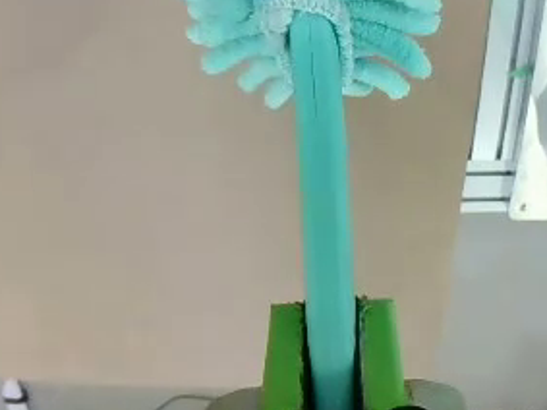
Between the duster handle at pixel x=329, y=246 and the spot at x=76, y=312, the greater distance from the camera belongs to the spot at x=76, y=312.
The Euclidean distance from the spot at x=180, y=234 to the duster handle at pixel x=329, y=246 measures 39.3 cm.
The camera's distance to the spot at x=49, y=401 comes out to 190.8 cm.
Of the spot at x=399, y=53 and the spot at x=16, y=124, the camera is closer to the spot at x=399, y=53.
